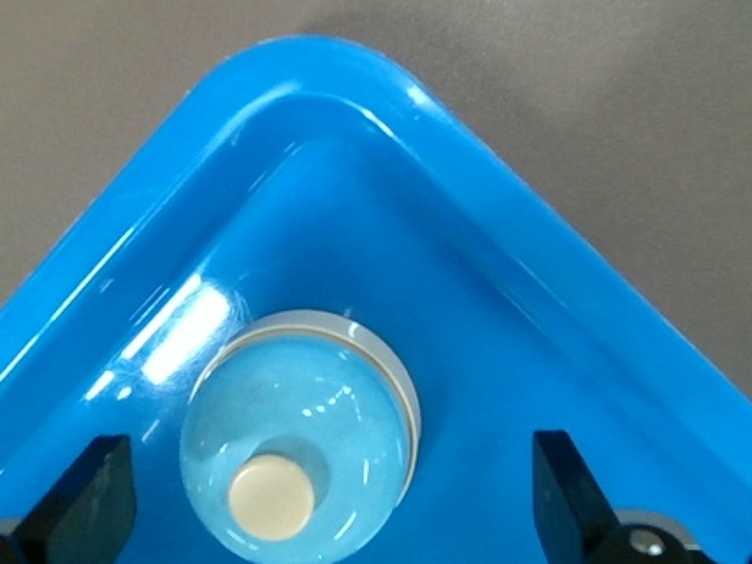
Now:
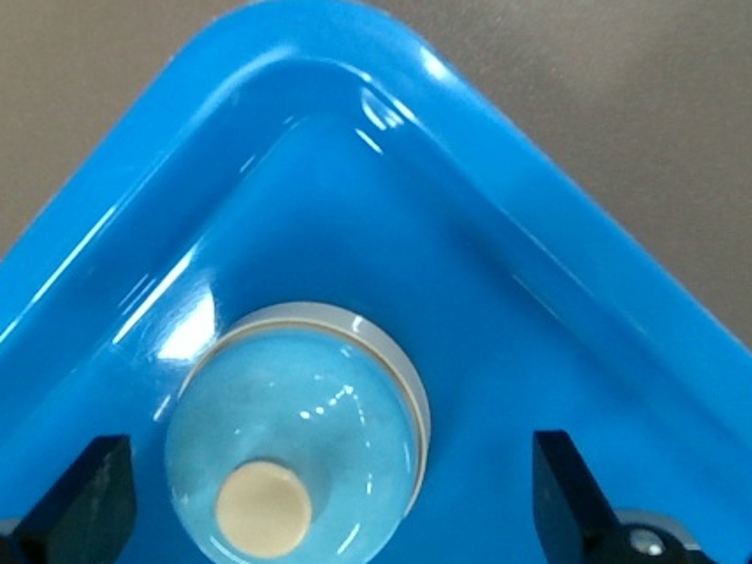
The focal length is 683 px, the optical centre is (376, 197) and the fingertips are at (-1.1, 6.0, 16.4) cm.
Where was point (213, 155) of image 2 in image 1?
[224, 178]
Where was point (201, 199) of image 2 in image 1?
[212, 216]
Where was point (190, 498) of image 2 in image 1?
[204, 488]
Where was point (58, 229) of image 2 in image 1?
[85, 246]
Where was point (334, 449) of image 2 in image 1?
[334, 444]
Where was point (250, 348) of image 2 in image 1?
[257, 353]
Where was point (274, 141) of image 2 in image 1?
[280, 163]
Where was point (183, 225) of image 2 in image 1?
[196, 240]
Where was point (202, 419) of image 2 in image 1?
[215, 416]
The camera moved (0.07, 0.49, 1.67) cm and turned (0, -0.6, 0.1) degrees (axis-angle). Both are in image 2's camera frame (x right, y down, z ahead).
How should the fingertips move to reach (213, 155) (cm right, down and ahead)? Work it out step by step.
In image 1: (224, 178)
Lens distortion: small
Without the rotation = (224, 178) rotated by (0, 0.6, -0.1) degrees = (231, 178)
Disparity in y = 178 - 155 = 23 px
Pixels from centre = 178 - 197 = -19 px
Depth = (focal length * move down - pixels from centre * move ahead) / disparity = (683 * 0.49 - (-19) * 1.67) / 23 = (334.67 - (-31.73)) / 23 = 366.4 / 23 = 15.9 cm
Right of the camera = (x - centre x) * depth / focal length = (213 - 376) * 15.9 / 683 = -3.8 cm
Down from the camera = (y - centre y) * depth / focal length = (155 - 197) * 15.9 / 683 = -1.0 cm
From the fingertips = (right, down, depth) - fingertips = (-3.8, -1.0, 15.9) - (-1.1, 6.0, 16.4) = (-2.7, -7.0, -0.5) cm
Would the fingertips close on that exact spot? no
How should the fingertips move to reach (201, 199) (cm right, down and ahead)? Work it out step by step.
In image 1: (212, 216)
Lens distortion: small
Without the rotation = (212, 216) rotated by (0, 0.6, -0.1) degrees = (220, 216)
Disparity in x = 220 - 201 = 19 px
Pixels from centre = 220 - 376 = -156 px
Depth = (focal length * move right - pixels from centre * move ahead) / disparity = (683 * 0.07 - (-156) * 1.67) / 19 = (47.81 - (-260.52)) / 19 = 308.33 / 19 = 16.2 cm
Right of the camera = (x - centre x) * depth / focal length = (201 - 376) * 16.2 / 683 = -4.2 cm
Down from the camera = (y - centre y) * depth / focal length = (199 - 197) * 16.2 / 683 = 0.0 cm
From the fingertips = (right, down, depth) - fingertips = (-4.2, 0.0, 16.2) - (-1.1, 6.0, 16.4) = (-3.1, -6.0, -0.2) cm
Would the fingertips close on that exact spot? no
